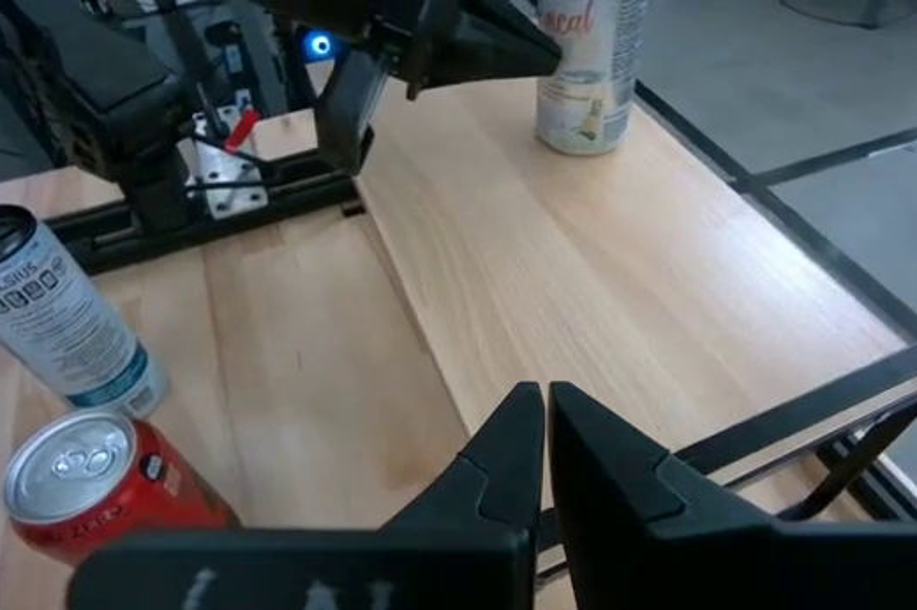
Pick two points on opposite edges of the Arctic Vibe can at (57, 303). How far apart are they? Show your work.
Real span ≈ 5.7 cm
Endpoints: (15, 353), (84, 273)
Apparent span = √((84 - 15)² + (353 - 273)²) = 106 px
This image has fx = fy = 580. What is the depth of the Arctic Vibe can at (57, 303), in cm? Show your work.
Depth = focal length · real span / apparent span = 580 · 5.7 / 106 = 31.2 cm
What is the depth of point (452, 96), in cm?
39.9
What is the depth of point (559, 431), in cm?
8.9
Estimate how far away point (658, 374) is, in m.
0.245
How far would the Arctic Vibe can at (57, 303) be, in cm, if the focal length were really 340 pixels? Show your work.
Depth = focal length · real span / apparent span = 340 · 5.7 / 106 = 18.3 cm
